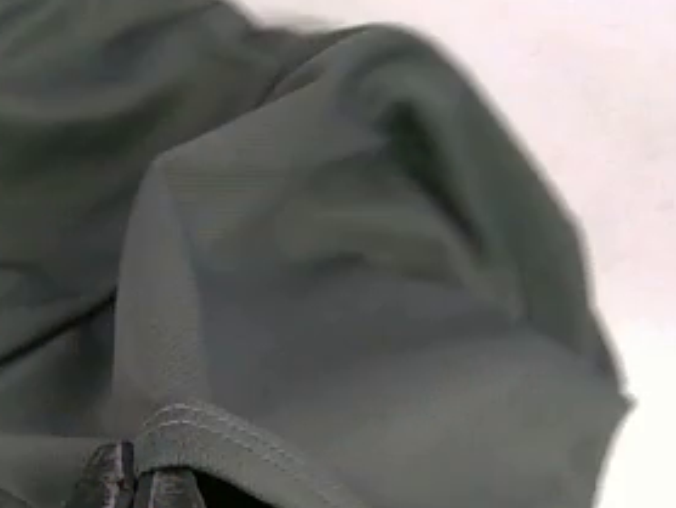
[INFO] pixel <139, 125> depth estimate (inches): 11.2
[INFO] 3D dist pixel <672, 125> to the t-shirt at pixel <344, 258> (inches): 8.3
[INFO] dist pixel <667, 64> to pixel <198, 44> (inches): 9.6
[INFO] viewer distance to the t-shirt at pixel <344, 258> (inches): 12.3
